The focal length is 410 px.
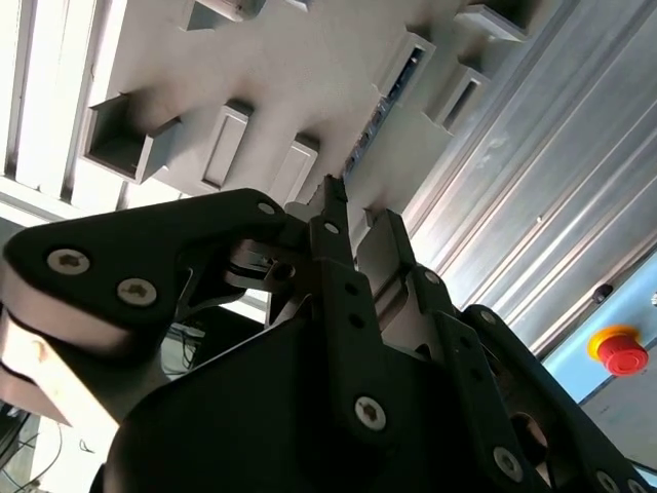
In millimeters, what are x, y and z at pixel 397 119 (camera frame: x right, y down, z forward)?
(44, -78, 255)

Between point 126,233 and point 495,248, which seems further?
point 495,248

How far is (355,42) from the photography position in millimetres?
233

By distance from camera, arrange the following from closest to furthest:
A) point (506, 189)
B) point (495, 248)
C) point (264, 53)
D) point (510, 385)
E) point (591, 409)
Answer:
1. point (510, 385)
2. point (264, 53)
3. point (506, 189)
4. point (495, 248)
5. point (591, 409)

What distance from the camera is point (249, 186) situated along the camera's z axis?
28.1cm

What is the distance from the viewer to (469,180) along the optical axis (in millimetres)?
279

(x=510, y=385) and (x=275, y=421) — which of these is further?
(x=510, y=385)

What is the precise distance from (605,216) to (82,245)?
0.325 m

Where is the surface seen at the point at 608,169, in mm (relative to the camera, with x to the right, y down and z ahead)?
(190, -50, 272)

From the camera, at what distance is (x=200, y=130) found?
26.3 centimetres

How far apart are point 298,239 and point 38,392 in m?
0.068

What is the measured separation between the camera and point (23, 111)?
26.8cm

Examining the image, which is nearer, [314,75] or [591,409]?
[314,75]

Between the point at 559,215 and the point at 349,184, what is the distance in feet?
0.503

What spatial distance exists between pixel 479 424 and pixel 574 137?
0.252 metres

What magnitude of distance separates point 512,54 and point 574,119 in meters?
0.061

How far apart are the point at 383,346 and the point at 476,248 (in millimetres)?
246

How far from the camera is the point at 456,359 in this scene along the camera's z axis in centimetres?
8.8

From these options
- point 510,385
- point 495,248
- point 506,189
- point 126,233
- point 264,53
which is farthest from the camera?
point 495,248

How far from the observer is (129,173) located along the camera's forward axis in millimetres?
242

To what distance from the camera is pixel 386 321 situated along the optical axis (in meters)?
0.126

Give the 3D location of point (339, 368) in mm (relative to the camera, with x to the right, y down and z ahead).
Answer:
(2, 22, 70)

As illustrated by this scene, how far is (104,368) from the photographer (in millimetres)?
69
